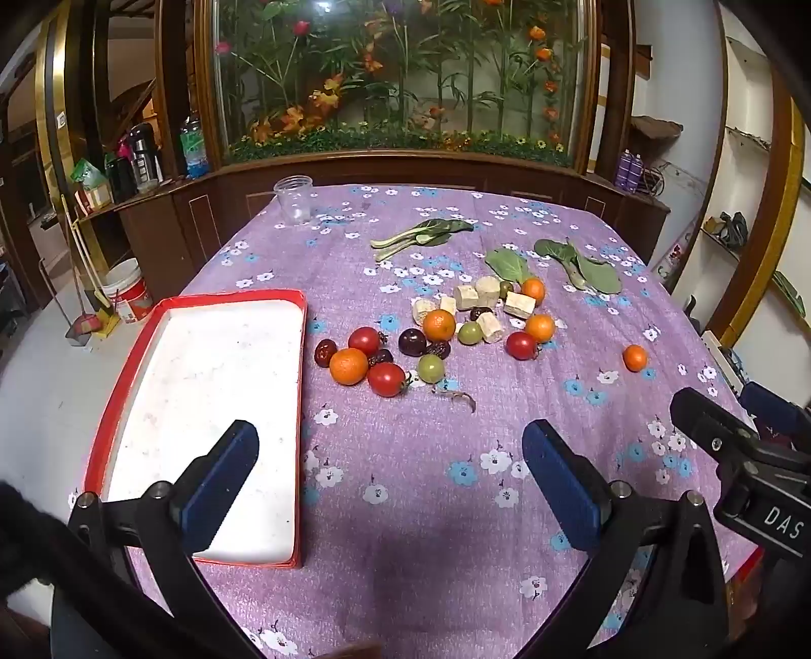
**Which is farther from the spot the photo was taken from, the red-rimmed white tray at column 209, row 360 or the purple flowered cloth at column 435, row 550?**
the red-rimmed white tray

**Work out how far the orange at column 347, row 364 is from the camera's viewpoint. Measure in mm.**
282 millimetres

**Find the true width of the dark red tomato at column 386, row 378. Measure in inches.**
1.3 inches

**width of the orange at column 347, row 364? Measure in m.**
0.035 metres

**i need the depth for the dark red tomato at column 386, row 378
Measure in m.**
0.275 metres

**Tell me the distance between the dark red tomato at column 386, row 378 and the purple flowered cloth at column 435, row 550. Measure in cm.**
15.1 centimetres

